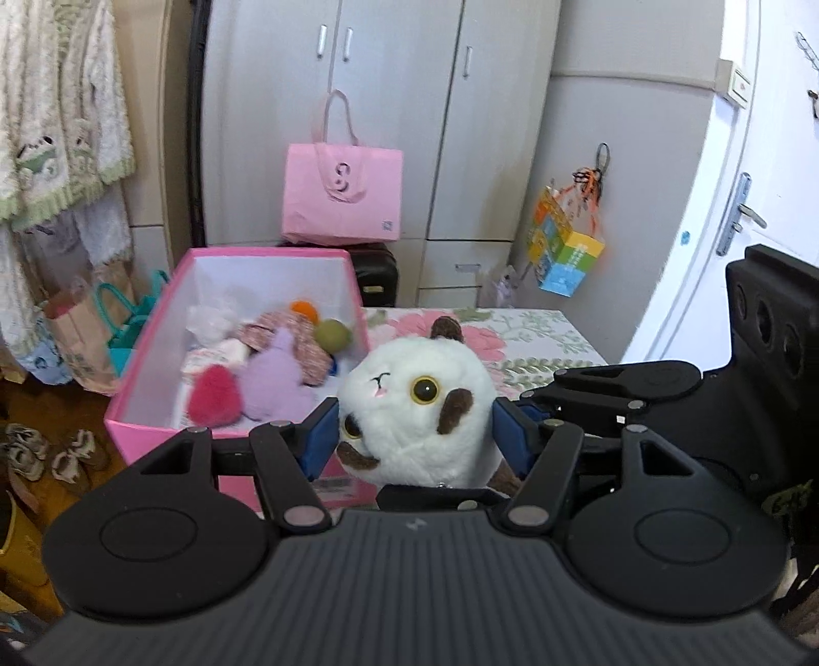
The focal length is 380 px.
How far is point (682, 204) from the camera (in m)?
0.65
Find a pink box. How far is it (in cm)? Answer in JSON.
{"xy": [153, 369], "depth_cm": 28.3}
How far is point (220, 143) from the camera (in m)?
0.87
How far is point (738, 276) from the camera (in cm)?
12.4
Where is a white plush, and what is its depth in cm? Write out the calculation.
Pixel: (417, 410)
Endpoints: (339, 402), (493, 402)
Apparent size = 493 − 339 = 154 px
Physical size ≈ 5.8 cm
Distance = focal length × physical size ÷ apparent size = 380 × 5.8 ÷ 154 = 14.3 cm
